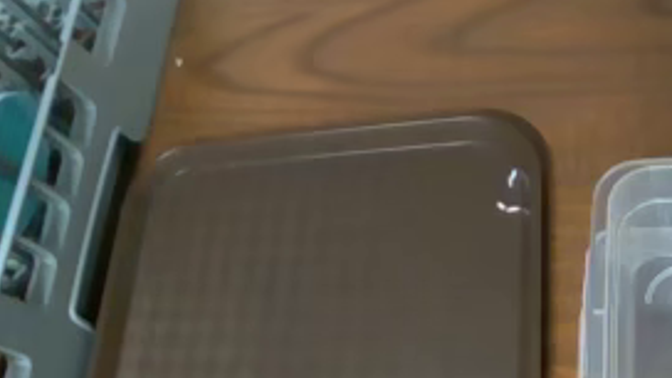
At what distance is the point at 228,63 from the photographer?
0.629 meters

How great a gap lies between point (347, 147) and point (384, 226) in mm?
67

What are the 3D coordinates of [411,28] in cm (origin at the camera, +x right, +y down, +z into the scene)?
(5.3, -11.3, 57.9)

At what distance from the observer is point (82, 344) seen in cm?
54.4

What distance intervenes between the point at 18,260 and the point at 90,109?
0.126 m

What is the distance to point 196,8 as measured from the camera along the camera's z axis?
0.668 m

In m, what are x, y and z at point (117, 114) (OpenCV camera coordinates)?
(-0.164, -0.055, 0.597)

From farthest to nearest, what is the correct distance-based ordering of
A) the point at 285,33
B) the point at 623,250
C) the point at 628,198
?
the point at 285,33
the point at 623,250
the point at 628,198

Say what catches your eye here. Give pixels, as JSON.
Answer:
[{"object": "clear rectangular plastic tub", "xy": [611, 359]}]

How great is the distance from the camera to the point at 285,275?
1.726 feet

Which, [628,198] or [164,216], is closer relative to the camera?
[628,198]

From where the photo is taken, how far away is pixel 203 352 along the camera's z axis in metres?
0.524

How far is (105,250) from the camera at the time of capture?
0.574 metres

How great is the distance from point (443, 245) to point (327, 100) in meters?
0.149

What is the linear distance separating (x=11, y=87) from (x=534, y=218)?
0.459 m

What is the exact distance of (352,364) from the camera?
484mm

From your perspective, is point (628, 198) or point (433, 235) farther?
point (433, 235)

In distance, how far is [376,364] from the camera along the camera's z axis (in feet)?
1.569
